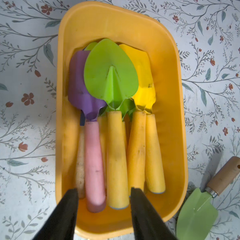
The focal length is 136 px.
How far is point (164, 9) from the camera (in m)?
0.28
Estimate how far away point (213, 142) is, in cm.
28.7
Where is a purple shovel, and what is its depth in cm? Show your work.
Pixel: (80, 85)
Endpoints: (78, 51), (105, 206)
Apparent size = √((105 − 78)² + (206 − 51)²) = 157 px
Real size ≈ 19.1 cm
Depth = focal length × real size ÷ apparent size = 136 × 19.1 ÷ 157 = 16.5 cm
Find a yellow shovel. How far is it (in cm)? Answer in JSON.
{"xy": [141, 70], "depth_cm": 19.5}
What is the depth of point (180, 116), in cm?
18.3
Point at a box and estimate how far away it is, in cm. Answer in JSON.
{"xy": [172, 127], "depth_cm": 19.3}
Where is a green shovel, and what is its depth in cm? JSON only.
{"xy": [109, 70], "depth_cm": 17.0}
